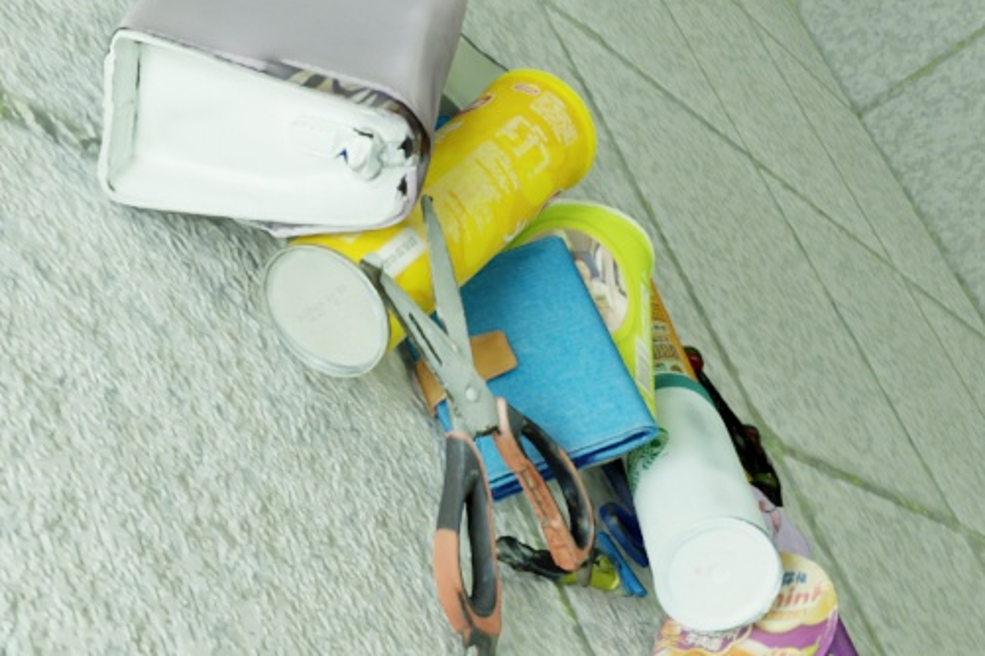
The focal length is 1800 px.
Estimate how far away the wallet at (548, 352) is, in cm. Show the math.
Edges: (511, 248), (585, 468)
Actual size parallel to the image plane ≈ 12.2 cm
Apparent size = √((585 − 511)² + (468 − 248)²) = 232 px
Depth = focal length × actual size ÷ apparent size = 1800 × 12.2 ÷ 232 = 94.7 cm
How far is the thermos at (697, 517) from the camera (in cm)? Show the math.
Edges: (666, 372), (732, 630)
Actual size parallel to the image plane ≈ 15.2 cm
Apparent size = √((732 − 666)² + (630 − 372)²) = 266 px
Depth = focal length × actual size ÷ apparent size = 1800 × 15.2 ÷ 266 = 102.9 cm
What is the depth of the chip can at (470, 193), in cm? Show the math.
Edges: (290, 351), (576, 91)
Actual size parallel to the image plane ≈ 19.2 cm
Apparent size = √((576 − 290)² + (351 − 91)²) = 387 px
Depth = focal length × actual size ÷ apparent size = 1800 × 19.2 ÷ 387 = 89.3 cm
